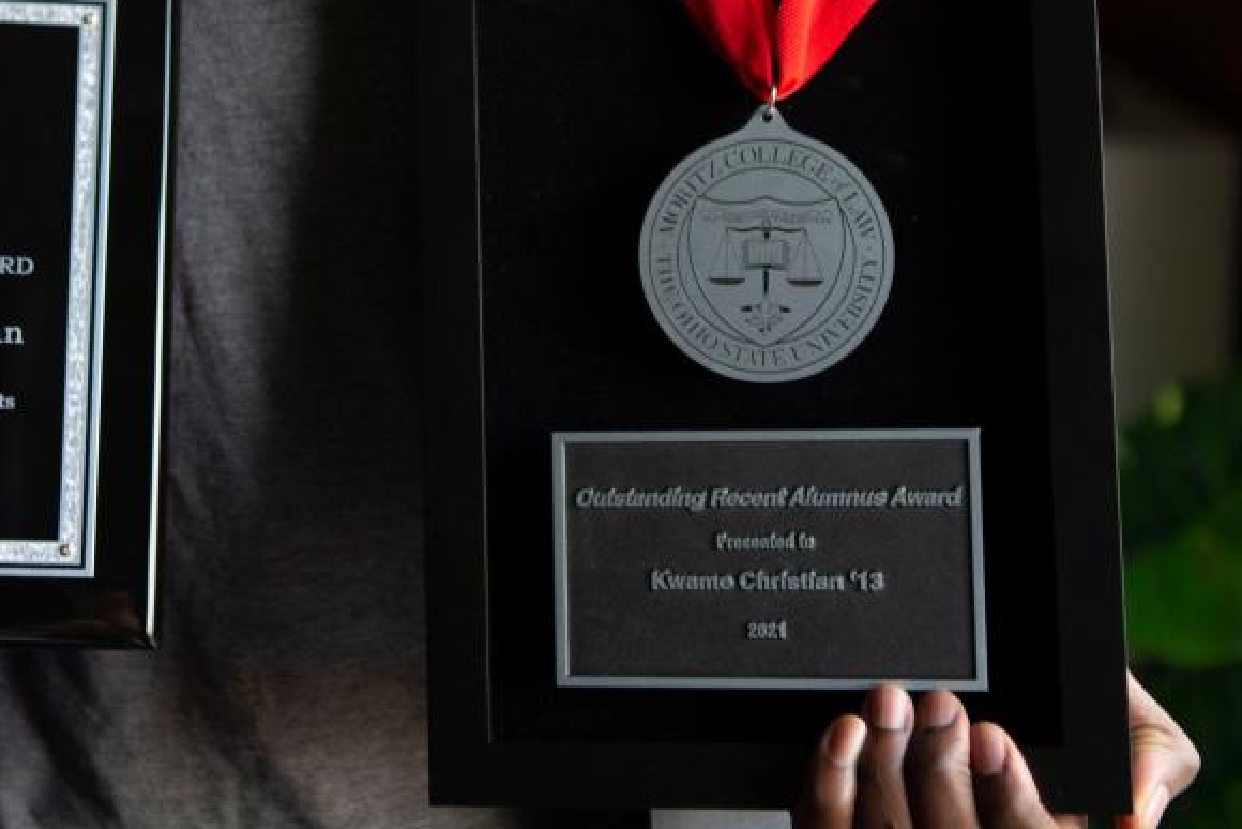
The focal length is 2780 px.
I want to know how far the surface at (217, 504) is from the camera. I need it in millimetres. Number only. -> 934
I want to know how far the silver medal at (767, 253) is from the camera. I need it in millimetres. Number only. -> 840
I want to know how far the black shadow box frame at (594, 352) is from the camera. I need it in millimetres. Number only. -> 852
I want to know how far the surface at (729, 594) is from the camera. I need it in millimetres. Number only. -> 837
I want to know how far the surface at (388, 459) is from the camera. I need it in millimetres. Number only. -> 929
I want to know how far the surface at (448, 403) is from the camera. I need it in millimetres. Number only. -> 849
